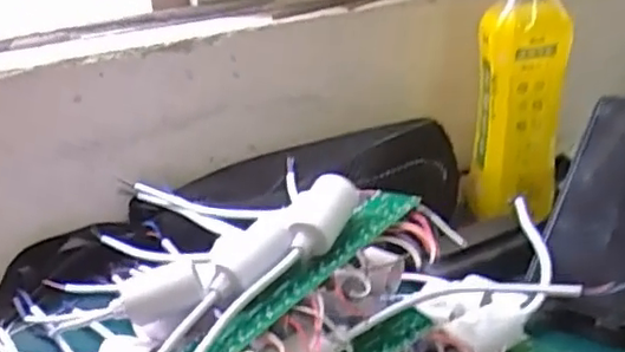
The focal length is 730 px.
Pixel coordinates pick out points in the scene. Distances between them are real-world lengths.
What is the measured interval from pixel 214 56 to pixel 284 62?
0.06 metres

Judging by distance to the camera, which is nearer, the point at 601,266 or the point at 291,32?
the point at 601,266

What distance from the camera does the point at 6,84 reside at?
21.60 inches

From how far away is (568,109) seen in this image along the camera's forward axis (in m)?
0.76

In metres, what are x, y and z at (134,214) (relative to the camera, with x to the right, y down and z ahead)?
(-0.149, 0.032, 0.592)

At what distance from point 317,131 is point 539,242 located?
211 millimetres

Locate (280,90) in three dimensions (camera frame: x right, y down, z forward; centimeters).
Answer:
(-2.9, -7.4, 63.0)

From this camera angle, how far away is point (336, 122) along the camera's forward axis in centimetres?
64.7

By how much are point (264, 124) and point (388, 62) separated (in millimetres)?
121

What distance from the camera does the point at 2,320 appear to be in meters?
0.55

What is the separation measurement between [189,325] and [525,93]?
1.087 ft

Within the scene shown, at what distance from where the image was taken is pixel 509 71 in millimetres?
583

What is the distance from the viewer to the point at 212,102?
24.06 inches

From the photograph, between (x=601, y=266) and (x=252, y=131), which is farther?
(x=252, y=131)

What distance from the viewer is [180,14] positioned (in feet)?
2.08

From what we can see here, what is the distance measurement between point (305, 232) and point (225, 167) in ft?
0.75

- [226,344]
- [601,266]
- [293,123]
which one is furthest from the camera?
[293,123]

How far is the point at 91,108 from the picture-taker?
22.63 inches

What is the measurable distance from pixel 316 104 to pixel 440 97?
10.8cm

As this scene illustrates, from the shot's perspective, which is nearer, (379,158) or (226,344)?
(226,344)

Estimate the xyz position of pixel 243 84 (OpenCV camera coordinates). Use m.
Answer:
(-0.059, -0.077, 0.616)

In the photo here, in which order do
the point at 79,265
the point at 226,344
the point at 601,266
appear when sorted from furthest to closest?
the point at 79,265 > the point at 601,266 > the point at 226,344

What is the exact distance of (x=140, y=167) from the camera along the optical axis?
0.60 metres
